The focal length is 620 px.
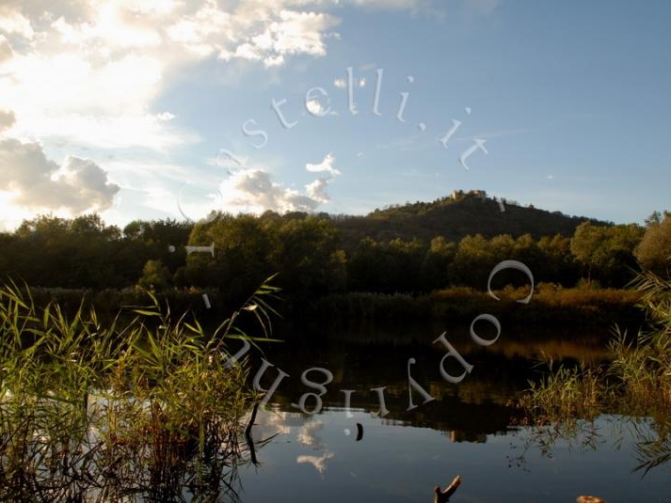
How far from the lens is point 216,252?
133ft

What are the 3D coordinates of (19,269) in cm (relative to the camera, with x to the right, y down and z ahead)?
(-2195, 124, 4363)

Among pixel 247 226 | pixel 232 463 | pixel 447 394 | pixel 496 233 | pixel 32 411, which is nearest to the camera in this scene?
pixel 32 411

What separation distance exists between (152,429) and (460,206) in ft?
234

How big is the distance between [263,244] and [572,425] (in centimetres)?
3371

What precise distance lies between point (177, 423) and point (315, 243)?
1410 inches

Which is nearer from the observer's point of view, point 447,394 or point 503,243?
point 447,394

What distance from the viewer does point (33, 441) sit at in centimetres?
542

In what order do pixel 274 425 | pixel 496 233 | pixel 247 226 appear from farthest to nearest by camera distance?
pixel 496 233 → pixel 247 226 → pixel 274 425

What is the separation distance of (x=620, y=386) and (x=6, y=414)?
11.0m

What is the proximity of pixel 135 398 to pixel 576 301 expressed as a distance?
3205 centimetres

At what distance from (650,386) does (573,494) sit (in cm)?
540

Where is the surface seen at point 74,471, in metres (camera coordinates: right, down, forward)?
(-2.31, 1.95, 5.55)

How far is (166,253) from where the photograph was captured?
51557 mm

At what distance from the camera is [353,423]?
9.29m

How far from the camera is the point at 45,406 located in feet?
19.4

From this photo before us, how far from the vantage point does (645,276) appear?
33.8 ft

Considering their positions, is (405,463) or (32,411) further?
(405,463)

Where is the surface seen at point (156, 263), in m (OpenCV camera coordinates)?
(-12.01, 0.82, 42.00)

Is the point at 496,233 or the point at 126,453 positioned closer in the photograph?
the point at 126,453

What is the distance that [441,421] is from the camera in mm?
9540

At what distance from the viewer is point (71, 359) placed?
605 cm

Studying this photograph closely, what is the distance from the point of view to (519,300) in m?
34.7
